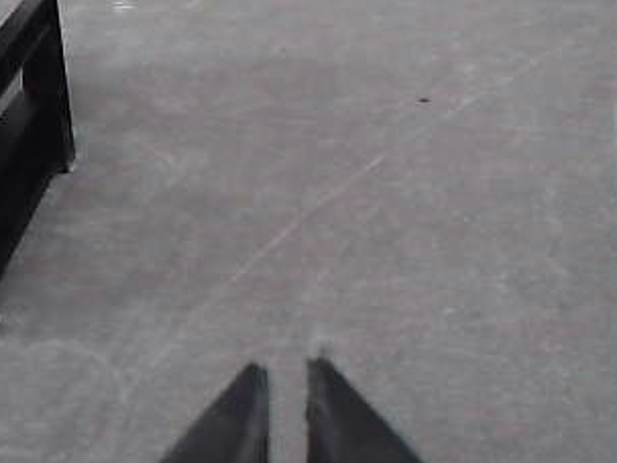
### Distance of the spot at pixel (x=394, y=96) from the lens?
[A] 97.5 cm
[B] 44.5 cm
B

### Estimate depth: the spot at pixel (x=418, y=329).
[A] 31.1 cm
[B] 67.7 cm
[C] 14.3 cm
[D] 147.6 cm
A

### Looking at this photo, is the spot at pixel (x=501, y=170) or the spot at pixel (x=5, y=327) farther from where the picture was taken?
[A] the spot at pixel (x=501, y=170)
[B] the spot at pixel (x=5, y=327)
A

